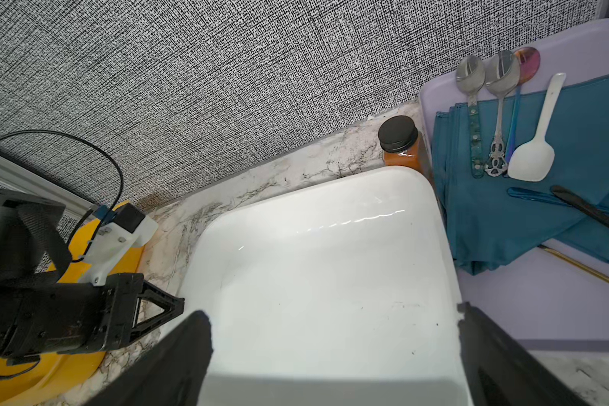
[request] Compared with the jaws, is the spice jar near (400, 136) on the left or the right?
[reply] right
[request] would 14 cm of forward travel leave the gripper short of the spice jar near (400, 136)
Reply YES or NO.
[reply] YES
